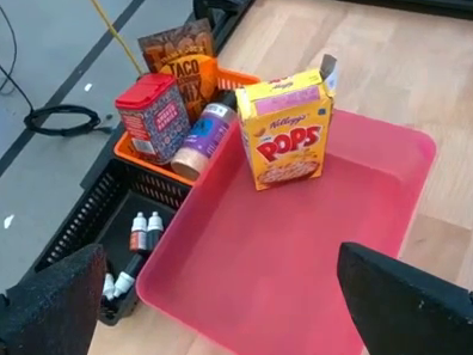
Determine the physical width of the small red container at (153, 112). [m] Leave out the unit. 0.070
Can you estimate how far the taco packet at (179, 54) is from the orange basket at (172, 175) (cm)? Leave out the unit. 13.5
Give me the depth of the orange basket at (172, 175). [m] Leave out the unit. 0.401
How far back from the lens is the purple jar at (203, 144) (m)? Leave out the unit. 0.420
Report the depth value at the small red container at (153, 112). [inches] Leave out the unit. 16.0
